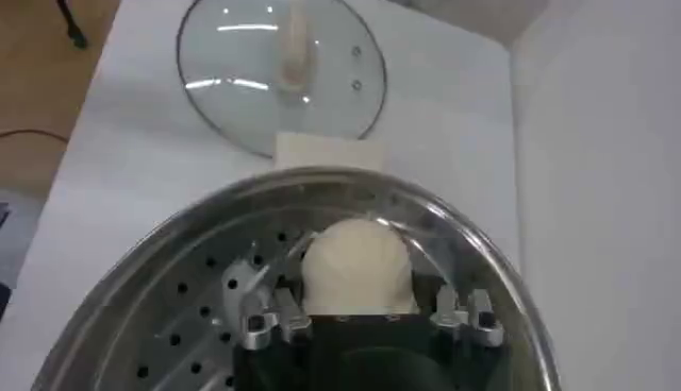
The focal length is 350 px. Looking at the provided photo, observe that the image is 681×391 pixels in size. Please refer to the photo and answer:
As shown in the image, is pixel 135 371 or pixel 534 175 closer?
pixel 135 371

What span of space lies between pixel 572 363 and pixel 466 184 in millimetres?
264

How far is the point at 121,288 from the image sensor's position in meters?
0.17

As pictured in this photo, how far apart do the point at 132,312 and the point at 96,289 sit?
0.07 metres

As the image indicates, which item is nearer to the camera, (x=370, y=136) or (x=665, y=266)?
(x=665, y=266)

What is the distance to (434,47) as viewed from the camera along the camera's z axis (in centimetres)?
57.4

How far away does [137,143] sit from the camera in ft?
1.31

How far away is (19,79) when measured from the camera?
1039 millimetres

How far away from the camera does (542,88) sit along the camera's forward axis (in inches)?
21.39

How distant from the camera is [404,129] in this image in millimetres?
513

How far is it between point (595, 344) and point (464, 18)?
0.59 metres

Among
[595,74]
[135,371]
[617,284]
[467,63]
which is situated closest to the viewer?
[135,371]

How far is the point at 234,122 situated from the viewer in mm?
437

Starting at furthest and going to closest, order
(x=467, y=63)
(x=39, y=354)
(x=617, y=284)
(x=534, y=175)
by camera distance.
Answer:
(x=467, y=63) > (x=534, y=175) > (x=617, y=284) > (x=39, y=354)

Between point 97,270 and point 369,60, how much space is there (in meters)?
0.44

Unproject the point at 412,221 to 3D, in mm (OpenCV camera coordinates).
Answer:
(48, 15, 243)

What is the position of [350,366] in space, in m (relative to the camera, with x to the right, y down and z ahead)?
(0.002, 0.053, 0.110)

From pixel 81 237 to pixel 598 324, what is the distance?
580 mm

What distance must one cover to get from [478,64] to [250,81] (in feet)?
1.27

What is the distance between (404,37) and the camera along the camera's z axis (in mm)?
560

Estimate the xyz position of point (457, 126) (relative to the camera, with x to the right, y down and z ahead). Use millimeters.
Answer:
(179, -115, 543)

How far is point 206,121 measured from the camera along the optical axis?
0.43 m
